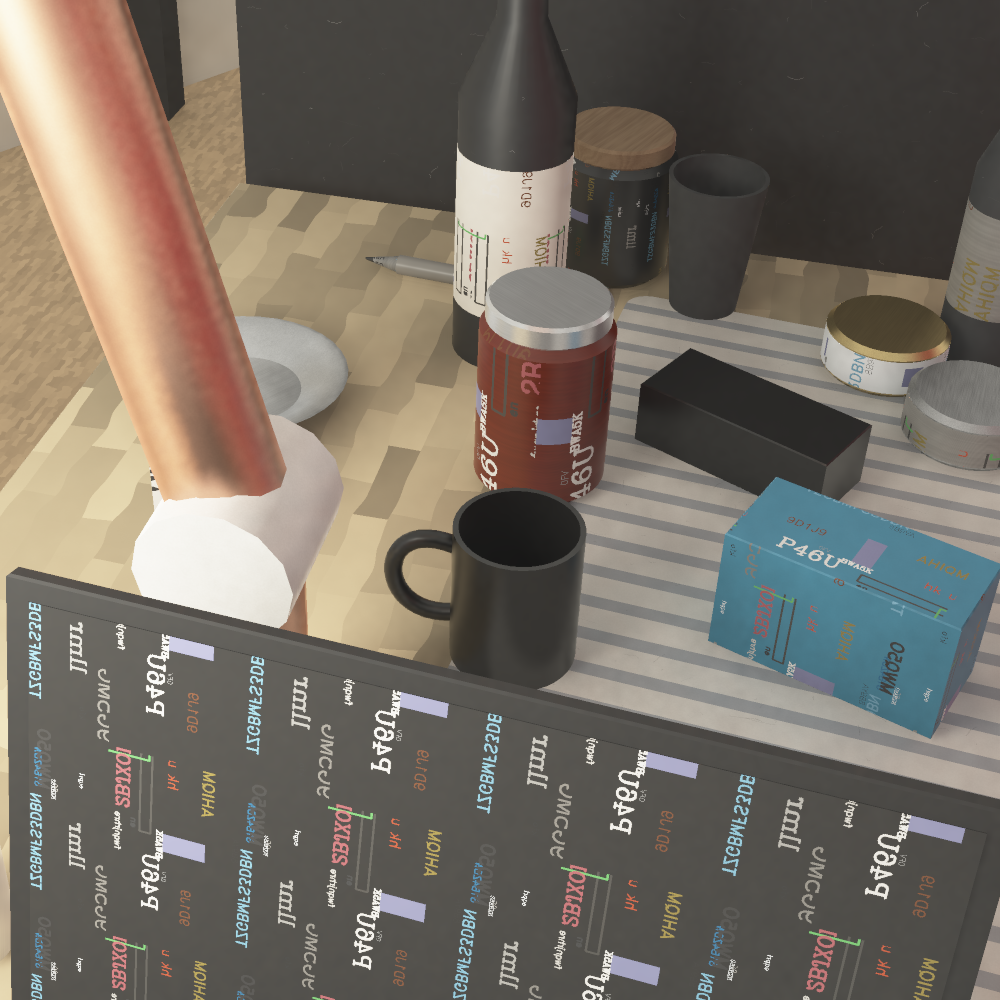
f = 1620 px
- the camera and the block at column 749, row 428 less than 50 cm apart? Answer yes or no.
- no
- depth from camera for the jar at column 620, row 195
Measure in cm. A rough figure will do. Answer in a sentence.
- Relative to the camera, the jar at column 620, row 195 sits at a depth of 116 cm.
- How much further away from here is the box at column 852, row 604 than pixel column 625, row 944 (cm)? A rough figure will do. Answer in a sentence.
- Behind pixel column 625, row 944, at a greater camera distance, sits the box at column 852, row 604, by 26 cm.
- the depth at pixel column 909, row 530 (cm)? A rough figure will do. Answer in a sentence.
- In this image, the depth of pixel column 909, row 530 is roughly 86 cm.
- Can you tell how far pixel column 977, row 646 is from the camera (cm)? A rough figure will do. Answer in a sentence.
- Pixel column 977, row 646 is at a depth of 87 cm.
